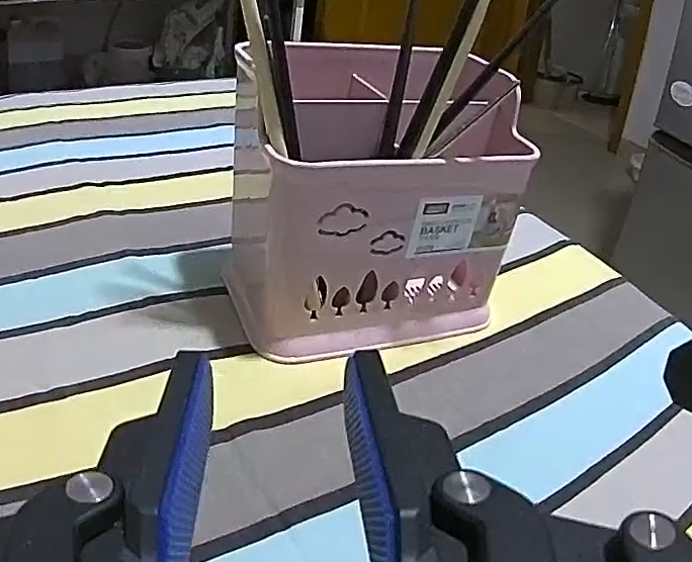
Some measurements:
What is the range offset of the spot at pixel column 145, row 42 behind the spot at pixel column 193, row 476, in centimetres? Just the number.
Answer: 147.8
Looking at this photo, is the spot at pixel column 17, row 89 or the spot at pixel column 382, row 254 farther from where the picture was taken?
Answer: spot at pixel column 17, row 89
what's the real distance the spot at pixel column 576, row 216 to the spot at pixel column 584, row 283
Measure in centimetres. Just the number.
Answer: 192.4
Compare the spot at pixel column 576, row 216 with the spot at pixel column 655, row 202: which one is closer to the camera?
Answer: spot at pixel column 655, row 202
depth of the spot at pixel column 584, row 283
Measure in centimetres. Just the number.
Answer: 41.4
Tell me how far it is between the spot at pixel column 382, row 254 and the spot at pixel column 17, row 89. Measure in centimetres. Just the number.
Answer: 147.3
For the log: distance between the spot at pixel column 655, row 202 and the spot at pixel column 145, row 42, in centimetres? Just the number.
Answer: 136.1
